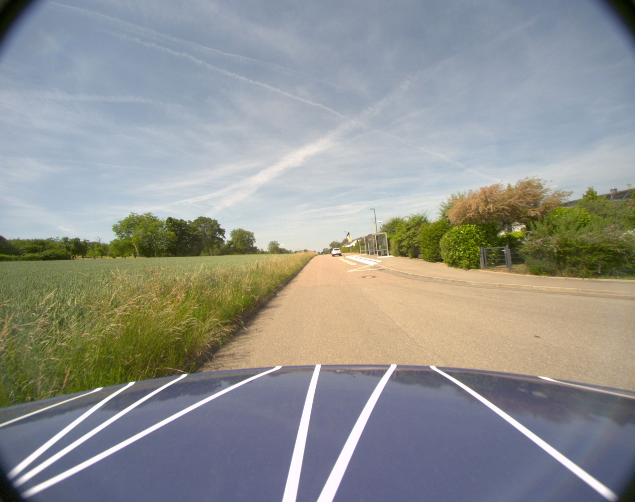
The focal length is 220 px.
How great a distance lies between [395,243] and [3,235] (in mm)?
91708

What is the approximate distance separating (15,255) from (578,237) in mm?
96577

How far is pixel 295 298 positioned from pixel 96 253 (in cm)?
8988

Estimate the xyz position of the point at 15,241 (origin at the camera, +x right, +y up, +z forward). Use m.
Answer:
(-75.42, 2.99, 55.43)

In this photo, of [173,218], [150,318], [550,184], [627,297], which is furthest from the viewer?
[173,218]

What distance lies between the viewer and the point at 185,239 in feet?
234

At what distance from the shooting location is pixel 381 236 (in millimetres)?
27057

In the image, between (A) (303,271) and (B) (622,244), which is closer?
(B) (622,244)

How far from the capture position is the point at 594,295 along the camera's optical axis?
666 centimetres

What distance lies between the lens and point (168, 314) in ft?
9.53

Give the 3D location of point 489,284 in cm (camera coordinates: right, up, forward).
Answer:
(679, -125, 884)

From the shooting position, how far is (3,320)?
9.13ft

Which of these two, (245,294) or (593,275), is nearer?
(245,294)

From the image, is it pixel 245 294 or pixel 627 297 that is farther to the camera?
pixel 627 297

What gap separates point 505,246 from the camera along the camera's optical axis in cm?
1199

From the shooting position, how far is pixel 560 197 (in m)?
10.5

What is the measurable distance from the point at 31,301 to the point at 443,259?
1613cm

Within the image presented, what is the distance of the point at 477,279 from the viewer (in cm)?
992

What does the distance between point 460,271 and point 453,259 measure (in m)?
0.72

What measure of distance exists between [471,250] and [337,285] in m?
7.09

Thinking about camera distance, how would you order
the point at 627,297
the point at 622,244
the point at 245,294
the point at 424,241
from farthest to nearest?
the point at 424,241
the point at 622,244
the point at 627,297
the point at 245,294

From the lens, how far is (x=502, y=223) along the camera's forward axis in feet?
39.3

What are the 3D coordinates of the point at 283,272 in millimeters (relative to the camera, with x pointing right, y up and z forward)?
(-1822, -975, 11381)
